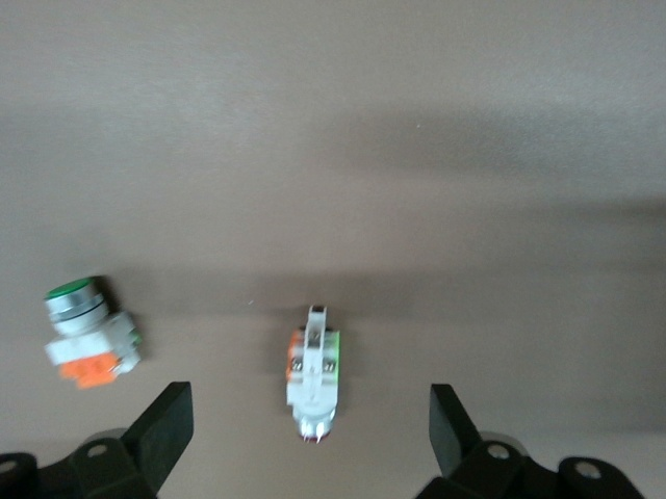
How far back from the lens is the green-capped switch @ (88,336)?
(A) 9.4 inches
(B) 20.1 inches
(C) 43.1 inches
A
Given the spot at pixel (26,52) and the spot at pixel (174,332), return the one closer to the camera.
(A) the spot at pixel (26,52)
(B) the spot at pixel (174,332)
A
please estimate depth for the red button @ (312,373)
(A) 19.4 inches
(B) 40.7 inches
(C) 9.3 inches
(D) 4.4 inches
C
